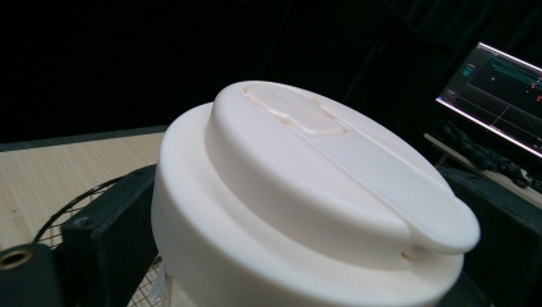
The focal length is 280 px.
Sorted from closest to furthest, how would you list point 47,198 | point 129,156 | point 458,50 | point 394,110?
point 47,198 < point 129,156 < point 458,50 < point 394,110

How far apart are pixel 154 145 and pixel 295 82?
117.2 cm

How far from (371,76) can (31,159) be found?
5.390 feet

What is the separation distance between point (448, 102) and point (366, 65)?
0.51m

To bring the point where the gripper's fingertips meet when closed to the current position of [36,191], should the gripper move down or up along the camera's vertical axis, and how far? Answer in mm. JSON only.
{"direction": "down", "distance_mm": 44}

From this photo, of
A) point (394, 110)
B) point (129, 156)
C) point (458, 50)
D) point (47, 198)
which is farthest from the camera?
point (394, 110)

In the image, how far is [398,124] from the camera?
1454 mm

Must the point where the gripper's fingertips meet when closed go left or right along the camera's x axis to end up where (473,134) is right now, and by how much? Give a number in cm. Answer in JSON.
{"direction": "right", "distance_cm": 111.1}

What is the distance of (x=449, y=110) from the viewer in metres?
1.57

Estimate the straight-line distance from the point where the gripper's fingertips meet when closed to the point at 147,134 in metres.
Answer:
0.53

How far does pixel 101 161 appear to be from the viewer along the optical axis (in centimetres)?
46.2

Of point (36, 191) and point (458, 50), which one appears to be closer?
point (36, 191)

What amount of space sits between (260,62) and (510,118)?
1.34 m

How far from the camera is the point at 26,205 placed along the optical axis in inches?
13.81

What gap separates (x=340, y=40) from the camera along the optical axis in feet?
4.62

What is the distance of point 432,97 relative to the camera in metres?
1.48

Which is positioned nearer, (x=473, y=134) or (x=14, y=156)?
(x=14, y=156)

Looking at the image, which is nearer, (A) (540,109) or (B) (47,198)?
(B) (47,198)

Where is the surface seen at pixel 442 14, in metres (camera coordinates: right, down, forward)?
(0.997, -0.802, 1.595)

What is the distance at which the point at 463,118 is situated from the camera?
153.5 cm

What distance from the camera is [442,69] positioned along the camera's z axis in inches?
50.58

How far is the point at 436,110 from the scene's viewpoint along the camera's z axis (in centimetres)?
158.3

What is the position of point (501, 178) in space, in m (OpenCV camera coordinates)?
(0.994, 0.108, 1.186)

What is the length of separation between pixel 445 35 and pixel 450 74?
0.866 feet

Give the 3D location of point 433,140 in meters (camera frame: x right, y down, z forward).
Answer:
(0.764, -0.062, 1.292)

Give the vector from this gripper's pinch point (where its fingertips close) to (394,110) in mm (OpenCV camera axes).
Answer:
(649, -233, 1360)

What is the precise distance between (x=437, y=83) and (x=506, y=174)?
1.691ft
